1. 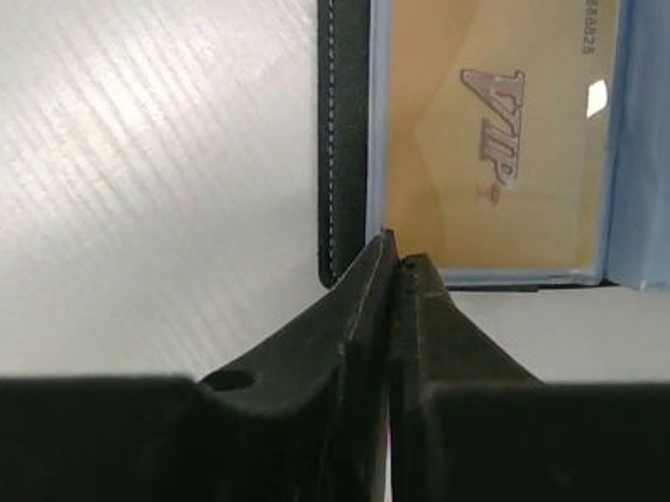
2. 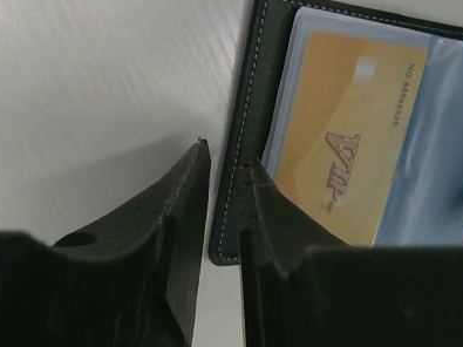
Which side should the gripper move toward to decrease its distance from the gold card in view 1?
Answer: Right
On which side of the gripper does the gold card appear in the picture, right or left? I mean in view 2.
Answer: Right
